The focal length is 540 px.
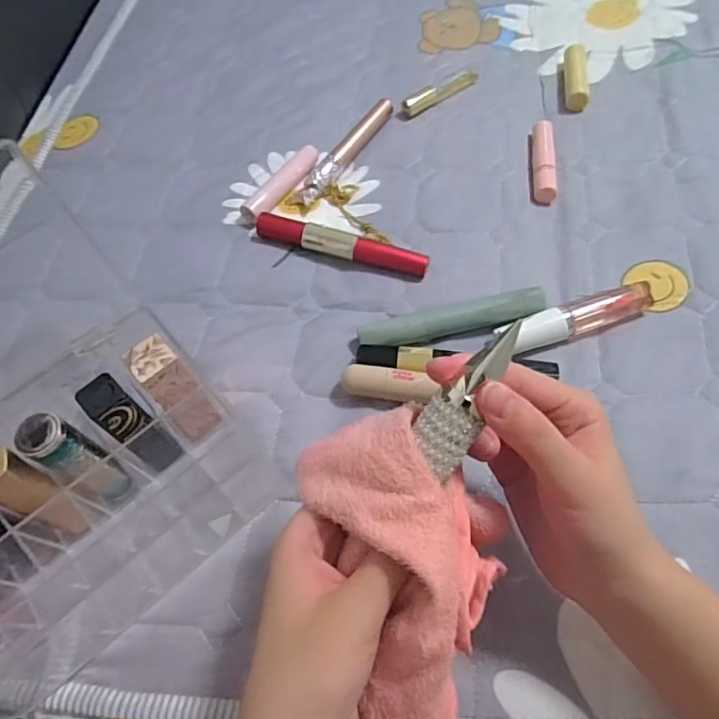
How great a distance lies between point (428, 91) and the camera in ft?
1.547

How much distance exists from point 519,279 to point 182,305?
0.242 metres

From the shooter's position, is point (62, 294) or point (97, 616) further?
point (62, 294)

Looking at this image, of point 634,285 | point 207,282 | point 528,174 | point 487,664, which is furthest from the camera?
point 528,174

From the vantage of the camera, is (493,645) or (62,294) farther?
(62,294)

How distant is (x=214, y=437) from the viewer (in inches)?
13.36

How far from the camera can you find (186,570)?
30.7 centimetres

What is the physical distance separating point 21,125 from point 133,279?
0.238 m

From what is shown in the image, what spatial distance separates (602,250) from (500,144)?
5.13 inches

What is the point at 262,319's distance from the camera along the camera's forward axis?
0.384 meters

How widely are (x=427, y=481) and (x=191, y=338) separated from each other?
0.228 m

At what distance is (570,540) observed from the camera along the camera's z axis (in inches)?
8.68

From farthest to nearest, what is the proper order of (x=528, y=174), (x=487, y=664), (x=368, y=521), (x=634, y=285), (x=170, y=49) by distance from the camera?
(x=170, y=49) → (x=528, y=174) → (x=634, y=285) → (x=487, y=664) → (x=368, y=521)

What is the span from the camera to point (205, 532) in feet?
1.035

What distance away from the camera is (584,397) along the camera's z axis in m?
0.241

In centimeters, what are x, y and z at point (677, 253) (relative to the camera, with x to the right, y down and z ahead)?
(22.7, -7.6, 38.9)

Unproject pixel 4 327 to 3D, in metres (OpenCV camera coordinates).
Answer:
(-0.254, -0.023, 0.389)

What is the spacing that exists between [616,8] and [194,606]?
62.5 centimetres

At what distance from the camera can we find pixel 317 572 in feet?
0.718

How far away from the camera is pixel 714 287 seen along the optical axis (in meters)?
0.374

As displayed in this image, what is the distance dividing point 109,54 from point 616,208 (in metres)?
0.502

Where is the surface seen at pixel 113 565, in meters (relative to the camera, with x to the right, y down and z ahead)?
(-0.139, 0.117, 0.308)

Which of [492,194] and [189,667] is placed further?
[492,194]
